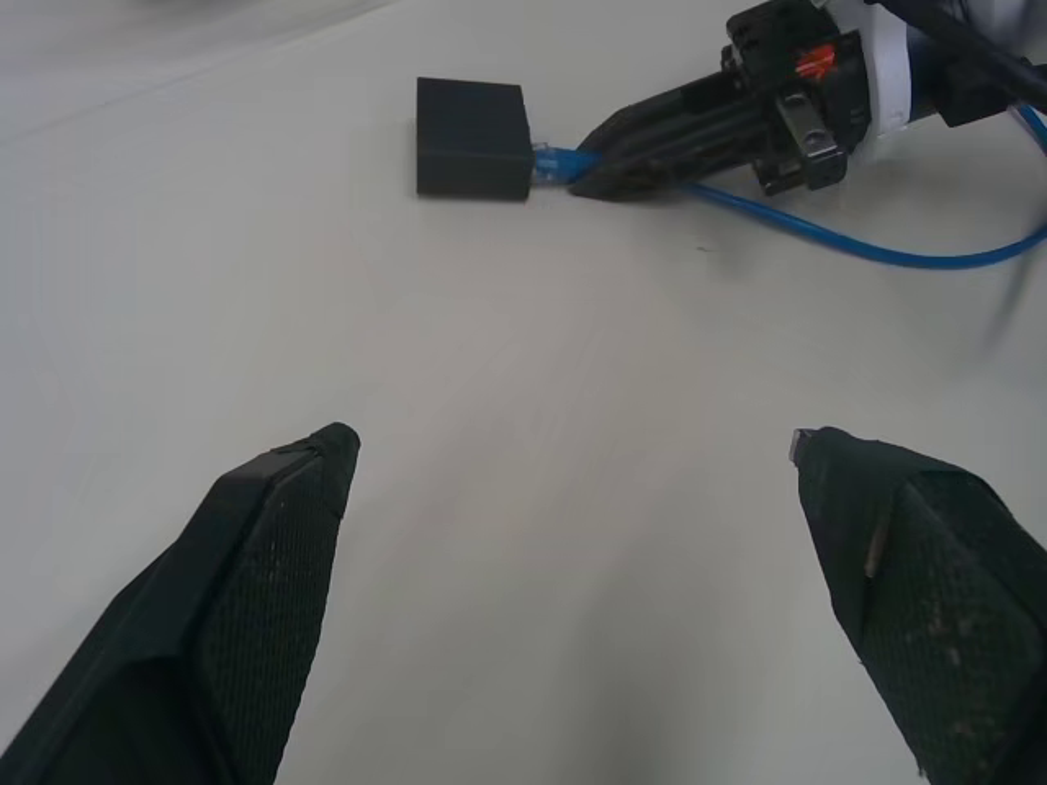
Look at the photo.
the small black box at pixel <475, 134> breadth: 43 millimeters.
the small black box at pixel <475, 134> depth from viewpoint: 245 millimeters.
